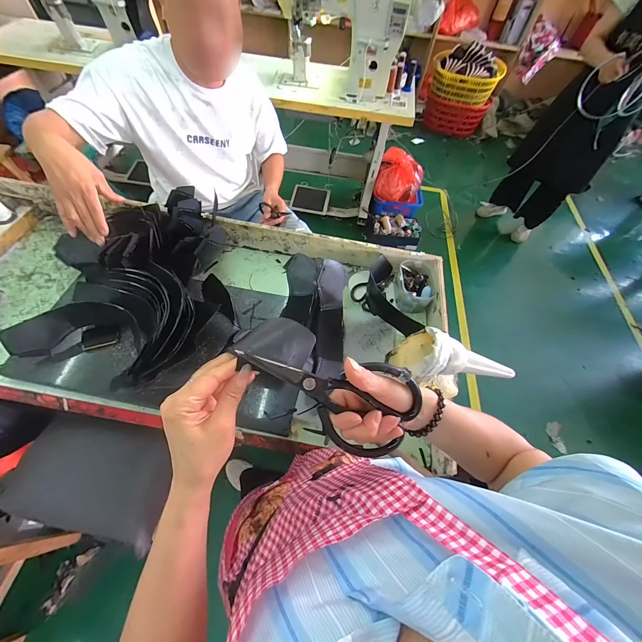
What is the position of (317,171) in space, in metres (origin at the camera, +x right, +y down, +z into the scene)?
(-0.029, -1.080, 2.005)

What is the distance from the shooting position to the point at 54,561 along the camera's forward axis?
981 mm

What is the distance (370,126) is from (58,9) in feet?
5.32

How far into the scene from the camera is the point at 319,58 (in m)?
1.33

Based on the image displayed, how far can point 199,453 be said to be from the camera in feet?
0.79

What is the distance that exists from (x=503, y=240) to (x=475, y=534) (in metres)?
2.43

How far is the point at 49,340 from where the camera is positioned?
0.61 meters

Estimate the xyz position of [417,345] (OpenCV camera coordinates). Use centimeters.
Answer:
(18.9, 4.7, 54.6)

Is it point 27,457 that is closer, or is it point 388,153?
point 27,457

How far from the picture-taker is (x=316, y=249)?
81.5cm

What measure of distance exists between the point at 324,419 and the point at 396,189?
1.72m

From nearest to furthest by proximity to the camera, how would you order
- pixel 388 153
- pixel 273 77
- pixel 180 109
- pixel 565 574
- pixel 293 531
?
pixel 565 574 < pixel 293 531 < pixel 180 109 < pixel 273 77 < pixel 388 153

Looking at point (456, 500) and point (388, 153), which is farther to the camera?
point (388, 153)

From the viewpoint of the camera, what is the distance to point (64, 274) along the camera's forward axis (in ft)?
2.50

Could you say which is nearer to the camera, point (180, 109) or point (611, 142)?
point (180, 109)

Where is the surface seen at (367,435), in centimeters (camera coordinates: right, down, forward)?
(4.5, 11.3, 27.4)

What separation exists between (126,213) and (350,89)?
1.26m

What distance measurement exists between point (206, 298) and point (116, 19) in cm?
158.4

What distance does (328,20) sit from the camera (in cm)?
118.8

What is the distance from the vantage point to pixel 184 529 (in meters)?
0.24

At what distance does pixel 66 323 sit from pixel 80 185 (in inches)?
11.71

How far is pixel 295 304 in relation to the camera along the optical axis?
2.306 feet

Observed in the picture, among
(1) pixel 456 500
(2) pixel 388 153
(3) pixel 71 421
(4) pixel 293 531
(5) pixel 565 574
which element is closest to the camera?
(5) pixel 565 574
